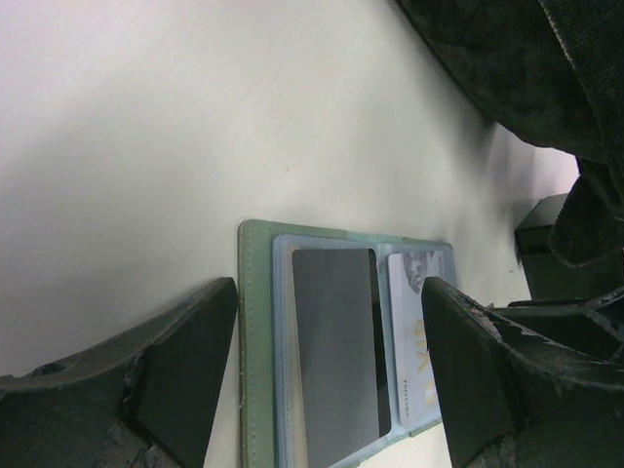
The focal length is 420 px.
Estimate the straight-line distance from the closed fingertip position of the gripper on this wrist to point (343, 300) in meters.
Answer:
0.038

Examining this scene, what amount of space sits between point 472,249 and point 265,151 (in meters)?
0.183

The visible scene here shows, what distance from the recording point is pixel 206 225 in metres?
0.151

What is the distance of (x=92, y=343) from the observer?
121 millimetres

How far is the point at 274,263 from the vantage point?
0.164m

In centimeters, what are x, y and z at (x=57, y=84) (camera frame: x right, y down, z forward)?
(-7.3, -4.3, 12.3)

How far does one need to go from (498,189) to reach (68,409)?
34.3 cm

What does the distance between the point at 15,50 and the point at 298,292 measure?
0.382ft

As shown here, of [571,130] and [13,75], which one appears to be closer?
[13,75]

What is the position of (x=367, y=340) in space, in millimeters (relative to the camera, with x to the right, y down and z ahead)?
(25, 49, 191)

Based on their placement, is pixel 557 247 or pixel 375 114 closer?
pixel 375 114

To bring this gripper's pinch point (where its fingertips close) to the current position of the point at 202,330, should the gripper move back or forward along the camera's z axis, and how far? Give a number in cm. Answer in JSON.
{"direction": "back", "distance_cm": 3.5}

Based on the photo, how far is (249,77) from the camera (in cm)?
17.2

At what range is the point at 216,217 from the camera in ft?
0.506

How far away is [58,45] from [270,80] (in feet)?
0.259

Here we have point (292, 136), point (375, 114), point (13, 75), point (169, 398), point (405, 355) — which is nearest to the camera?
point (169, 398)

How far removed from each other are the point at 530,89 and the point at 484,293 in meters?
0.141

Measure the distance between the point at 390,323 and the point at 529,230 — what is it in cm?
20.3

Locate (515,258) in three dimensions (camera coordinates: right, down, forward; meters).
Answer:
(0.172, 0.021, 0.346)

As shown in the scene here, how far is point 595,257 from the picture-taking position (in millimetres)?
292

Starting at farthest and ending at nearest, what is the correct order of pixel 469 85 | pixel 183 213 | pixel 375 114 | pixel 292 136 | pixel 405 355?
pixel 469 85 → pixel 375 114 → pixel 405 355 → pixel 292 136 → pixel 183 213

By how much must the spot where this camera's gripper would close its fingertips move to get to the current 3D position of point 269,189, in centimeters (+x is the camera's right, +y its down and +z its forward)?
(-2.2, -3.7, 2.4)

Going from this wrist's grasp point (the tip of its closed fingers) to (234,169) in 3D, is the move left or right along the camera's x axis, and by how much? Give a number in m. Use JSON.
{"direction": "left", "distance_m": 0.035}

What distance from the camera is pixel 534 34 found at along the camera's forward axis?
0.700 ft

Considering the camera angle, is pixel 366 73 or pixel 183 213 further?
pixel 366 73

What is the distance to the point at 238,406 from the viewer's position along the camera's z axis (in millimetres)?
150

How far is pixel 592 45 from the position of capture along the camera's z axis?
0.187m
